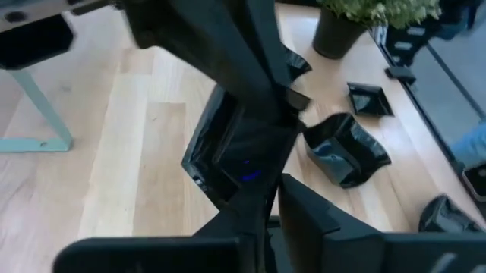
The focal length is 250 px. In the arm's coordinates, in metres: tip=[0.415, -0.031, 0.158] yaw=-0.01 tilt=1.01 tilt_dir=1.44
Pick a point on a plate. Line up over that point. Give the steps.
Plate: pixel (227, 152)
Going straight down, the gripper lands at: (224, 256)
Gap right in the image ≈ -0.018 m
Gap up in the image ≈ 0.014 m
Image right, in the arm's axes = (cos(yaw), sin(yaw)) = (cos(-0.01), sin(-0.01)) = (1.000, -0.010)
Image up, in the arm's axes = (-sin(yaw), cos(yaw)) = (0.010, 1.000)
Move = gap right × image right + gap up × image up = -0.018 × (1.000, -0.010) + 0.014 × (0.010, 1.000) = (-0.018, 0.014) m
New position = tip + move = (0.415, -0.031) + (-0.018, 0.014) = (0.397, -0.017) m
Length of the move = √((-0.018)² + 0.014²) = 0.023 m
Lined up to begin with (within 0.02 m)? 0.023 ≥ 0.02, so no
